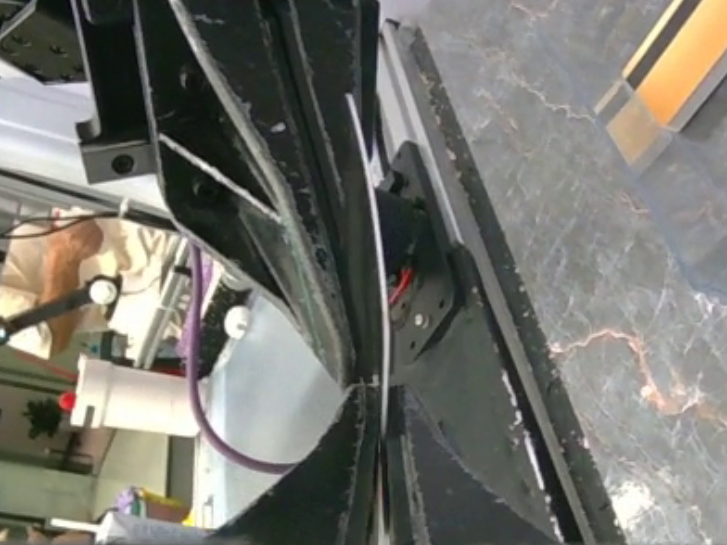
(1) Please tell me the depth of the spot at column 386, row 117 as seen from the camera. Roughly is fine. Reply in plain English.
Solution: It's 73 centimetres away.
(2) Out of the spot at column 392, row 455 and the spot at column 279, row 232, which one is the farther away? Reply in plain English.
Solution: My answer is the spot at column 279, row 232.
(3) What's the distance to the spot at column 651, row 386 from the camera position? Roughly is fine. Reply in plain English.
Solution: It's roughly 35 centimetres from the lens.
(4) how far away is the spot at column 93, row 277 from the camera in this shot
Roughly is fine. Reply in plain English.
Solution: About 157 centimetres.
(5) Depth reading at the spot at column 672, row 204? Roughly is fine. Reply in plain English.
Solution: Approximately 37 centimetres.
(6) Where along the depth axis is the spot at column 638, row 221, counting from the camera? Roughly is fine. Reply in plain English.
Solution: That's 38 centimetres.
